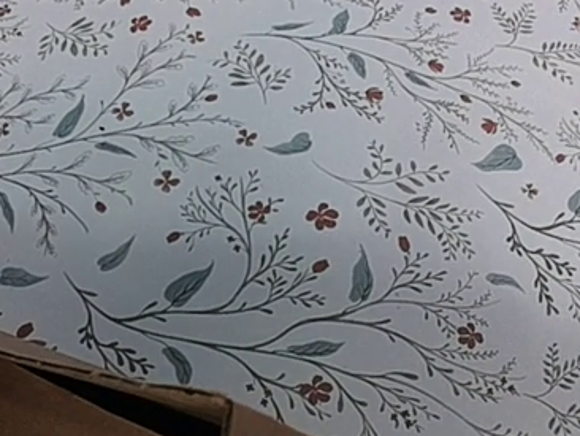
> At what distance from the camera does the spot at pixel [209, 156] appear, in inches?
12.6 in
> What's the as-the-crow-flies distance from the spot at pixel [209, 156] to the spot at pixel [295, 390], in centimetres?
14.6 cm
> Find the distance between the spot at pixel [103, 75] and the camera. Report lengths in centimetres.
34.7 cm
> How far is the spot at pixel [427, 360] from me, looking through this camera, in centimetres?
27.3 cm
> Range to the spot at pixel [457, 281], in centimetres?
29.1 cm
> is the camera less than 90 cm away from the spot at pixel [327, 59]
yep
